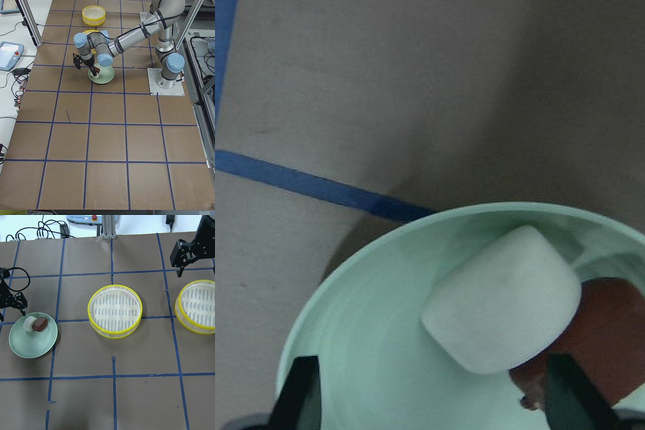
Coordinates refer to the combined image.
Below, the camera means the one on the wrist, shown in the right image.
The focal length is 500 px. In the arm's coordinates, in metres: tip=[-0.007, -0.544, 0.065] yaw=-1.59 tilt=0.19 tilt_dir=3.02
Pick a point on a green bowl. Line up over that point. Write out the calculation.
Green bowl: at (350, 360)
Where the gripper would land: (423, 297)
Error right in the image: about -0.034 m
Error up in the image: about -0.041 m
Image right, in the arm's axes = (cos(yaw), sin(yaw)) = (cos(-1.59), sin(-1.59)) = (-0.019, -1.000)
Image up, in the arm's axes = (-sin(yaw), cos(yaw)) = (1.000, -0.019)
Move = error right * image right + error up * image up = -0.034 * (-0.019, -1.000) + (-0.041) * (1.000, -0.019) = (-0.040, 0.035) m
New position = tip + move = (-0.007, -0.544) + (-0.040, 0.035) = (-0.047, -0.509) m
Distance to move = sqrt((-0.040)^2 + 0.035^2) = 0.053 m
Lined up to begin with (within 0.02 m)? 0.053 >= 0.02, so no
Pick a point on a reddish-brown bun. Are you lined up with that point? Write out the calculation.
Reddish-brown bun: at (621, 342)
Where the gripper would land: (423, 297)
Error right in the image: about 0.075 m
Error up in the image: about -0.009 m
Image right, in the arm's axes = (cos(yaw), sin(yaw)) = (cos(-1.59), sin(-1.59)) = (-0.019, -1.000)
Image up, in the arm's axes = (-sin(yaw), cos(yaw)) = (1.000, -0.019)
Move = error right * image right + error up * image up = 0.075 * (-0.019, -1.000) + (-0.009) * (1.000, -0.019) = (-0.010, -0.075) m
New position = tip + move = (-0.007, -0.544) + (-0.010, -0.075) = (-0.017, -0.619) m
Distance to move = sqrt((-0.010)^2 + (-0.075)^2) = 0.076 m
Lined up (within 0.02 m)? 0.076 >= 0.02, so no
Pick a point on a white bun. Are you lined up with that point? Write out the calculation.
White bun: at (502, 297)
Where the gripper would land: (423, 297)
Error right in the image: about 0.030 m
Error up in the image: about 0.009 m
Image right, in the arm's axes = (cos(yaw), sin(yaw)) = (cos(-1.59), sin(-1.59)) = (-0.019, -1.000)
Image up, in the arm's axes = (-sin(yaw), cos(yaw)) = (1.000, -0.019)
Move = error right * image right + error up * image up = 0.030 * (-0.019, -1.000) + 0.009 * (1.000, -0.019) = (0.008, -0.030) m
New position = tip + move = (-0.007, -0.544) + (0.008, -0.030) = (0.001, -0.574) m
Distance to move = sqrt(0.008^2 + (-0.030)^2) = 0.031 m
Lined up (within 0.02 m)? 0.031 >= 0.02, so no
